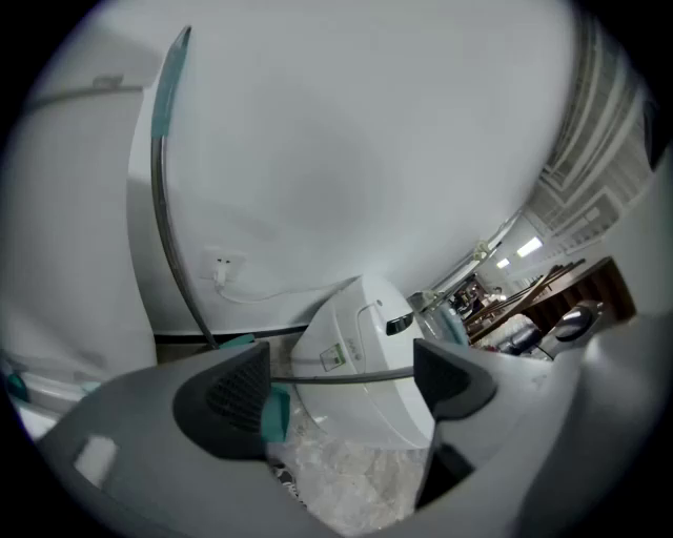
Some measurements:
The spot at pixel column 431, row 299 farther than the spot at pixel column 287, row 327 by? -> 86.2 centimetres more distance.
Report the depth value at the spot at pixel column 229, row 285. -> Maybe 31.6 centimetres.
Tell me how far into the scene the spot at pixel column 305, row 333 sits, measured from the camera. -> Approximately 57.7 centimetres.
